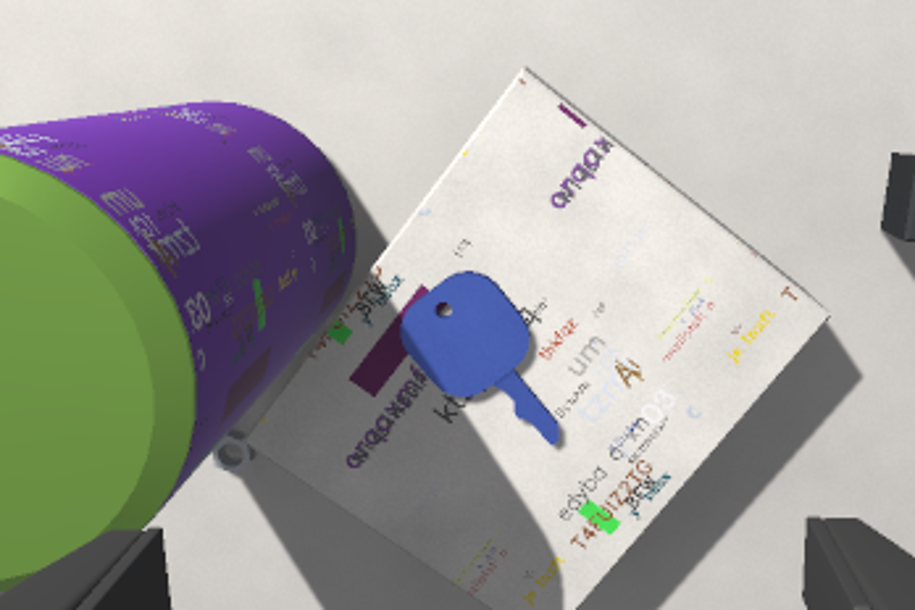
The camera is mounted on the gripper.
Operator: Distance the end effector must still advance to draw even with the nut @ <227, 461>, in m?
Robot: Around 0.136m
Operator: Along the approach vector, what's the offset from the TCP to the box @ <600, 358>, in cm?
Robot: Around 11.1cm
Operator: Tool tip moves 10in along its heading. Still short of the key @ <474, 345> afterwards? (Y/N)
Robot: N
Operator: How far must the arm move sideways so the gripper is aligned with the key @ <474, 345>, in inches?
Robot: 0.4in to the left
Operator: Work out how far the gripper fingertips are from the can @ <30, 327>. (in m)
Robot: Around 0.069m
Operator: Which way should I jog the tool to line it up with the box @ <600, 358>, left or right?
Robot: Right
